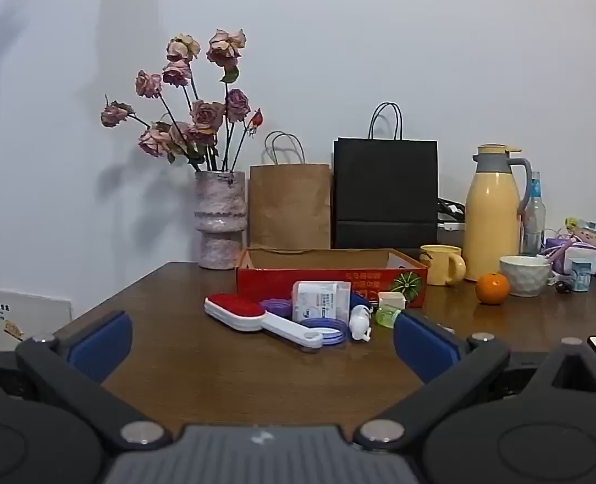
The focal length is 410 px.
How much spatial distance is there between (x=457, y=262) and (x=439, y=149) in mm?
389

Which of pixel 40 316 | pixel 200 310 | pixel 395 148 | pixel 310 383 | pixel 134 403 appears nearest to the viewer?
pixel 134 403

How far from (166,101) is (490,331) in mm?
966

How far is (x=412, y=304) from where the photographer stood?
697mm

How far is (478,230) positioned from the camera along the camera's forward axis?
2.836 feet

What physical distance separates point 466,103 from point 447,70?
4.28 inches

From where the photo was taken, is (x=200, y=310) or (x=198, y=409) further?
(x=200, y=310)

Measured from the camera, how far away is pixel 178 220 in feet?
3.581

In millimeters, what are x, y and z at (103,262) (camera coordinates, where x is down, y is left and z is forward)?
(67, 568, 1109)

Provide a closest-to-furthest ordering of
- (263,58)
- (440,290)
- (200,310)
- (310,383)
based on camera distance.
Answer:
(310,383), (200,310), (440,290), (263,58)

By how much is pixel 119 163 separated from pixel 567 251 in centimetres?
118.8

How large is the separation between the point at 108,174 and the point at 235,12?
1.947 feet

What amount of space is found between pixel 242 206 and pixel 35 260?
2.361 ft

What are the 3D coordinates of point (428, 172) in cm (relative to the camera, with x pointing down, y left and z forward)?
(-16.5, -32.0, 95.4)

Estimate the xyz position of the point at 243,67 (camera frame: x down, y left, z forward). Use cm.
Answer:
(-47.2, 14.3, 103.5)

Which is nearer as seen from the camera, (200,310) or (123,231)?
(200,310)

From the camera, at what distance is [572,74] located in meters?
1.022

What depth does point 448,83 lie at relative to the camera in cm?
103.6

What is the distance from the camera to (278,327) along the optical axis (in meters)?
0.533

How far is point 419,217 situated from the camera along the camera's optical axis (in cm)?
96.6

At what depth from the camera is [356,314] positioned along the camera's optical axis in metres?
0.574

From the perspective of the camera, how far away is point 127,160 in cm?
107.1

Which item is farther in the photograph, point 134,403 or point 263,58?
point 263,58
